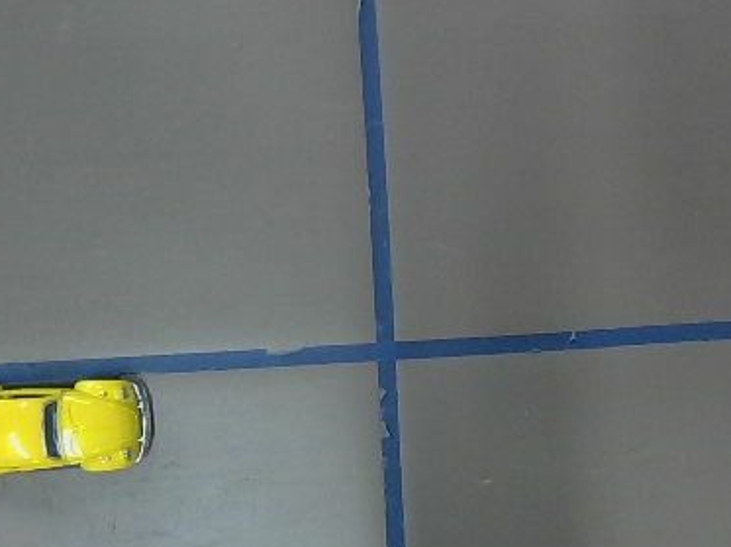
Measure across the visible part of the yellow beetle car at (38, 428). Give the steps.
Actual span ~ 4.2 cm
Edge pixels: (36, 387), (41, 469)
Span in pixels = sqrt((41 - 36)**2 + (469 - 387)**2) = 82 px
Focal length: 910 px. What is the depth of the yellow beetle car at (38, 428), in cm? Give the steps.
Depth = focal length * actual span / span in pixels = 910 * 4.2 / 82 = 46.6 cm
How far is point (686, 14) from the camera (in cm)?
48.9
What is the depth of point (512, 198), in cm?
49.2
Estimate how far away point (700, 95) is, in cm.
49.2
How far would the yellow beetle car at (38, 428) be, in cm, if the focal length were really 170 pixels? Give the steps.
Depth = focal length * actual span / span in pixels = 170 * 4.2 / 82 = 8.7 cm
